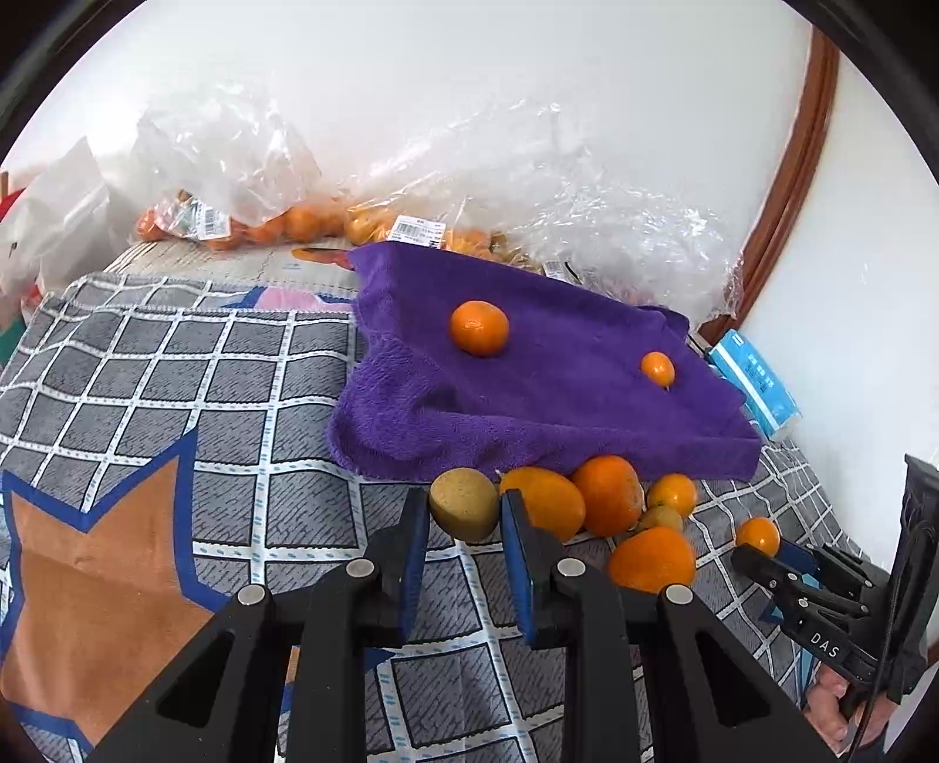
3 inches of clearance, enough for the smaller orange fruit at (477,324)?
Yes
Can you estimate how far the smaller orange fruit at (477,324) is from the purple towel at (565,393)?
3 inches
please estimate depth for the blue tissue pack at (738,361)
15 inches
